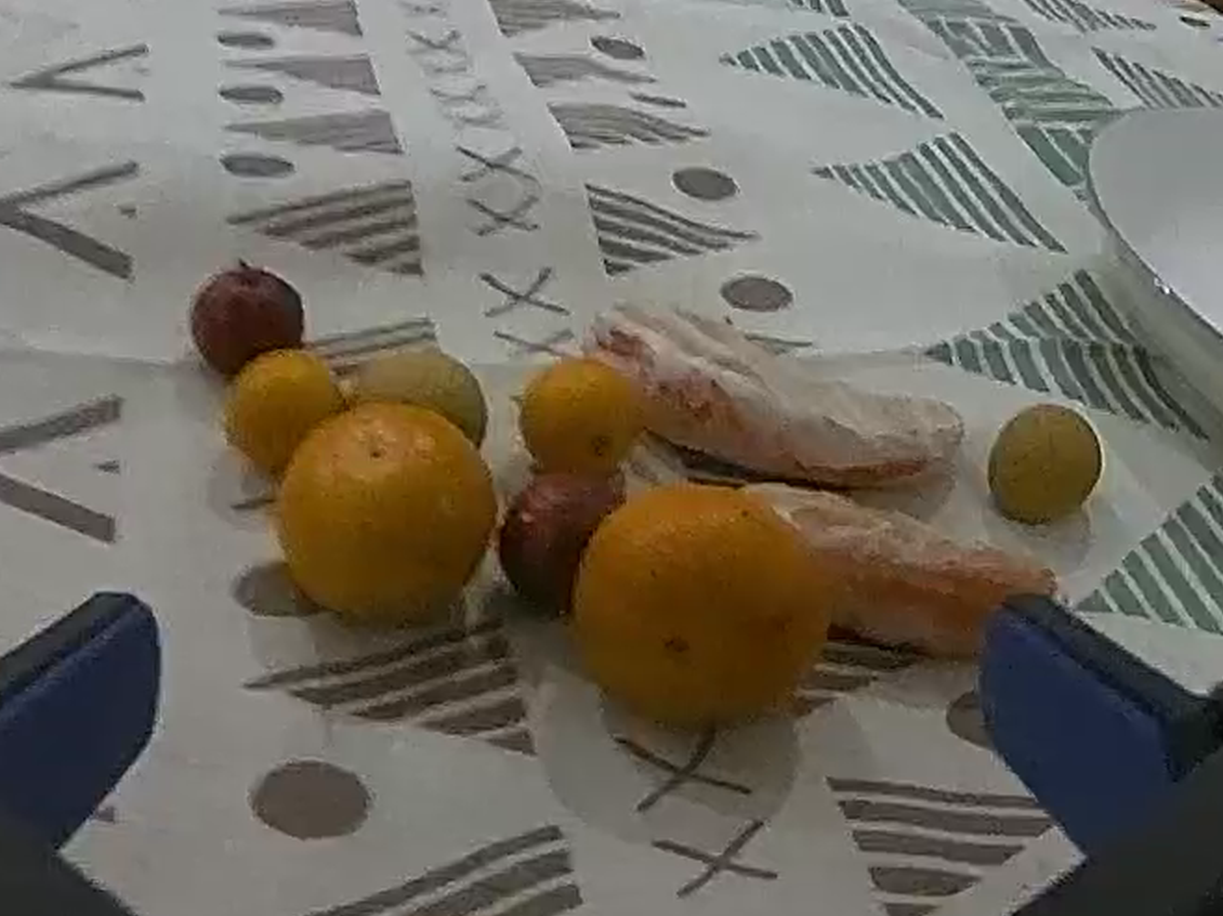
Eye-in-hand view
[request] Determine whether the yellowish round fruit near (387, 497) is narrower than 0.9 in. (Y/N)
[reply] N.
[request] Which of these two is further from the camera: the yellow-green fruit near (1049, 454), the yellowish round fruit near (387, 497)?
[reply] The yellow-green fruit.
